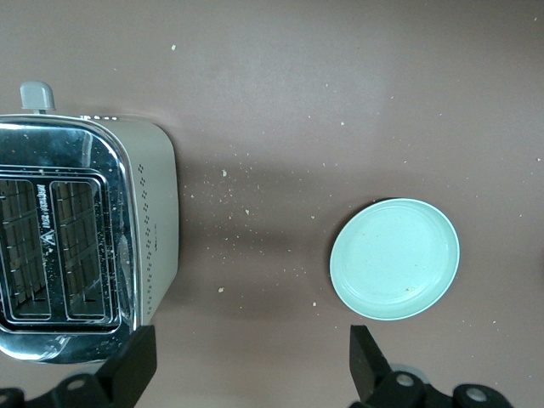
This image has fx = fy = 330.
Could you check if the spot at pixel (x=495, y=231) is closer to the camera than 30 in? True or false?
True
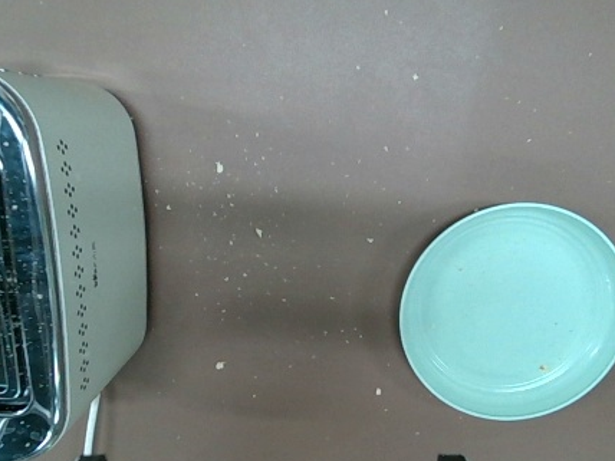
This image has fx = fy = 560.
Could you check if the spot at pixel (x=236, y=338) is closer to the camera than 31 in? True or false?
True
